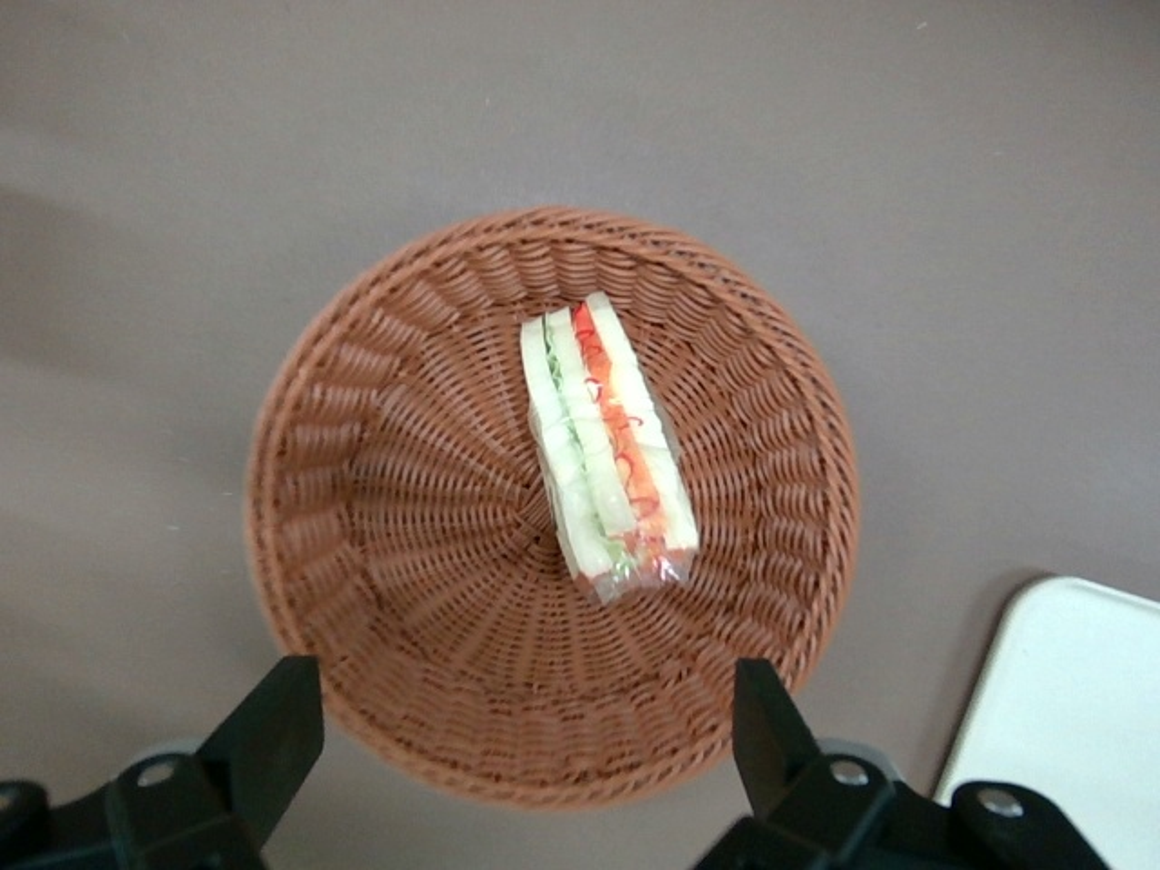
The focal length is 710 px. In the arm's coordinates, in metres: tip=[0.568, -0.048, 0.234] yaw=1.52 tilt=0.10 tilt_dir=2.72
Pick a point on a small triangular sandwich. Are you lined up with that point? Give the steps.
Small triangular sandwich: pixel (606, 450)
Spot straight below the gripper: (546, 512)
Error right in the image ≈ 0.026 m
Error up in the image ≈ 0.041 m
Image right, in the arm's axes = (cos(yaw), sin(yaw)) = (cos(1.52), sin(1.52)) = (0.051, 0.999)
Image up, in the arm's axes = (-sin(yaw), cos(yaw)) = (-0.999, 0.051)
Move = error right × image right + error up × image up = 0.026 × (0.051, 0.999) + 0.041 × (-0.999, 0.051) = (-0.040, 0.028) m
New position = tip + move = (0.568, -0.048) + (-0.040, 0.028) = (0.528, -0.020) m
Distance to move = √((-0.040)² + 0.028²) = 0.049 m
Lined up (within 0.02 m)? 0.049 ≥ 0.02, so no
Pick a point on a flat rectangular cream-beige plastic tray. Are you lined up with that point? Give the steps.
Flat rectangular cream-beige plastic tray: pixel (1072, 715)
Spot straight below the gripper: (546, 512)
Error right in the image ≈ 0.307 m
Error up in the image ≈ -0.129 m
Image right, in the arm's axes = (cos(yaw), sin(yaw)) = (cos(1.52), sin(1.52)) = (0.051, 0.999)
Image up, in the arm's axes = (-sin(yaw), cos(yaw)) = (-0.999, 0.051)
Move = error right × image right + error up × image up = 0.307 × (0.051, 0.999) + (-0.129) × (-0.999, 0.051) = (0.145, 0.300) m
New position = tip + move = (0.568, -0.048) + (0.145, 0.300) = (0.713, 0.252) m
Distance to move = √(0.145² + 0.300²) = 0.333 m
Lined up (within 0.02 m)? 0.333 ≥ 0.02, so no
